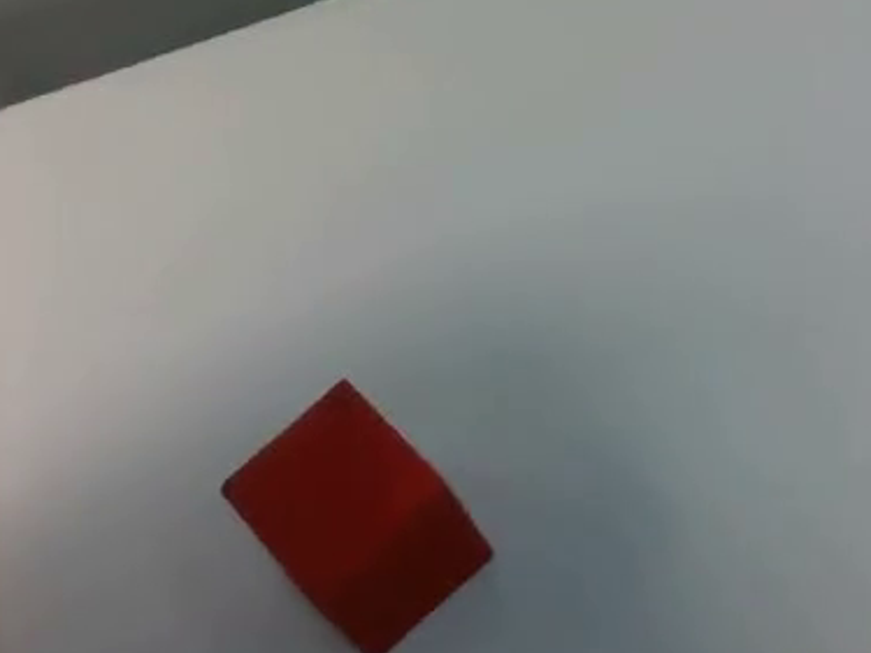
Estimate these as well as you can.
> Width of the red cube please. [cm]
4.8 cm
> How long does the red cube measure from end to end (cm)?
6.7 cm
